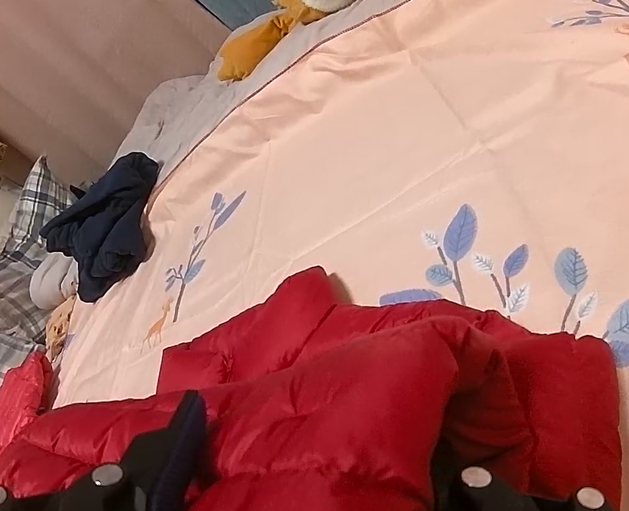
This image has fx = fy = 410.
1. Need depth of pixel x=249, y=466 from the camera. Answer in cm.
8.5 centimetres
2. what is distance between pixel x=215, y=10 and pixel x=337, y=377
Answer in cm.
130.6 centimetres
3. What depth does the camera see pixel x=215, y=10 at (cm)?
108.1 centimetres
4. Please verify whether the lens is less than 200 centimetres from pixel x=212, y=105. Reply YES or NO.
YES
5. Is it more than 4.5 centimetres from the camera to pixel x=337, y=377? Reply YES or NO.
YES
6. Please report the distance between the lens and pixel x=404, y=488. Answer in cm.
7.3 centimetres
